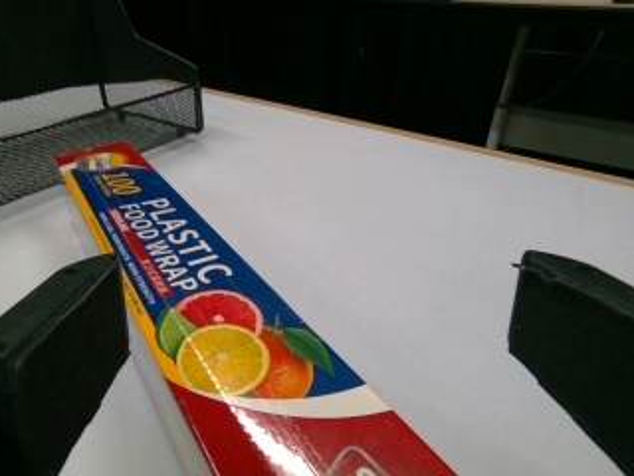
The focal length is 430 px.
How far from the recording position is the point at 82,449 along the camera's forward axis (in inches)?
6.63

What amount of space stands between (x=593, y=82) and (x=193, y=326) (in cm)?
178.8

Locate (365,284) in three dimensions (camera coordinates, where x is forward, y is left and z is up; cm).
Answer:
(27.3, -2.9, -2.9)

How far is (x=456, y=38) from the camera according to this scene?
156.4cm

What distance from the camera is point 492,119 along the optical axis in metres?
1.653

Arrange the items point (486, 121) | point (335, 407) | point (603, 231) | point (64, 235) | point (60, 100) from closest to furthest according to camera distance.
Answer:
point (335, 407) → point (64, 235) → point (603, 231) → point (60, 100) → point (486, 121)

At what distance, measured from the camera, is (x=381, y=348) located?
0.754ft

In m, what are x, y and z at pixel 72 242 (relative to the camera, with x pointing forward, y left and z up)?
(0.285, 0.171, -0.003)

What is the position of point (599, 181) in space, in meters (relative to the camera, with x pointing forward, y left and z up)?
(0.427, -0.264, 0.053)

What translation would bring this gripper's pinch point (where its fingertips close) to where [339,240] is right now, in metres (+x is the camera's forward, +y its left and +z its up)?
(0.200, -0.017, 0.004)

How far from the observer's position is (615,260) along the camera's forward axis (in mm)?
319

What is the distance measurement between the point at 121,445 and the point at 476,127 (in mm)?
1737

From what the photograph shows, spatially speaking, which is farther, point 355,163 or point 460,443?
point 355,163

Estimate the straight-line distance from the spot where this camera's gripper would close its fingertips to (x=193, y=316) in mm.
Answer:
65

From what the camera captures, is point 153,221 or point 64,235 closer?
point 153,221

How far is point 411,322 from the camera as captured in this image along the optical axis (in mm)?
248

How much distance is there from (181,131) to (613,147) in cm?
162.9

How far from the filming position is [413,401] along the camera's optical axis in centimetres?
20.4

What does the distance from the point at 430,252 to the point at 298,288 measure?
10.3 cm

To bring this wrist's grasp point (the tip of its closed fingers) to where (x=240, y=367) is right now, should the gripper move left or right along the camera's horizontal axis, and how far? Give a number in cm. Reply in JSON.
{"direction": "left", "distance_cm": 2.3}

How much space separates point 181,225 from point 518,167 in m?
0.361

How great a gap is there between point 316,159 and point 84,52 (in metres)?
0.316

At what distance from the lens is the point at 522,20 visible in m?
1.087

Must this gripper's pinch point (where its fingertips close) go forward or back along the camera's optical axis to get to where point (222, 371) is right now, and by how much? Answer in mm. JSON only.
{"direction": "forward", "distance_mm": 23}

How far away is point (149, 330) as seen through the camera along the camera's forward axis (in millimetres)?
148

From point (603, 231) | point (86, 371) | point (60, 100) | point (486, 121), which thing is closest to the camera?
point (86, 371)

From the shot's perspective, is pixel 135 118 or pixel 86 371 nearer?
pixel 86 371
